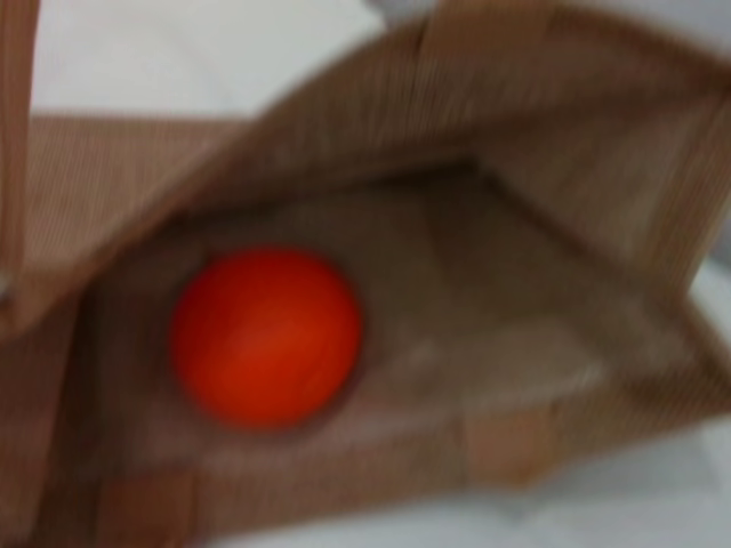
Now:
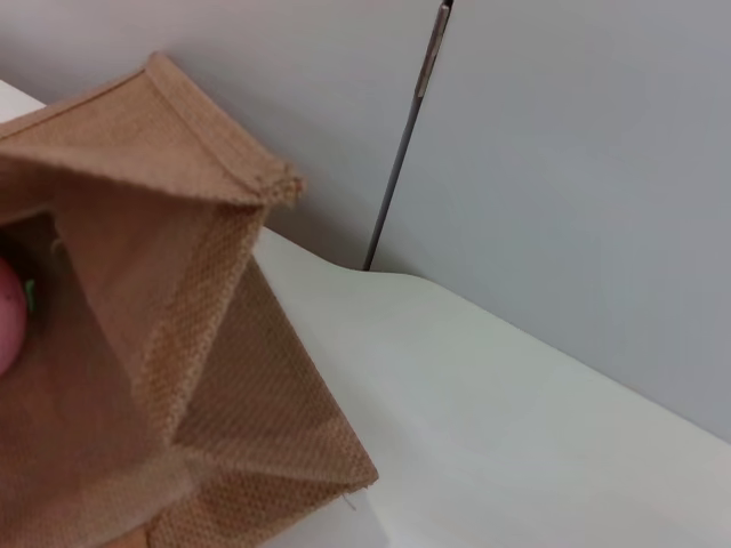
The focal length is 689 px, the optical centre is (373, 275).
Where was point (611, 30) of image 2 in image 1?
out of view
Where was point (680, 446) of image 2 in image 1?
out of view
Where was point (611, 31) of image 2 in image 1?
out of view
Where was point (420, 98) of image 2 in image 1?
out of view
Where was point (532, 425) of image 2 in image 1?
out of view
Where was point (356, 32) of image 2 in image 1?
out of view
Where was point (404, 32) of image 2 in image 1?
out of view
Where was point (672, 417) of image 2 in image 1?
out of view
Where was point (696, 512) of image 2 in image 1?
out of view
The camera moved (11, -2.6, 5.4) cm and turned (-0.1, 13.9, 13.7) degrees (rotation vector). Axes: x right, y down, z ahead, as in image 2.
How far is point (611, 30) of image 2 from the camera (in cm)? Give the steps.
In image 1: out of view, so can't triangulate
Estimated depth ≈ 25.2 cm
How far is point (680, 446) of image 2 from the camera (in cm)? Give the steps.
In image 1: out of view, so can't triangulate
Estimated depth ≈ 36.1 cm
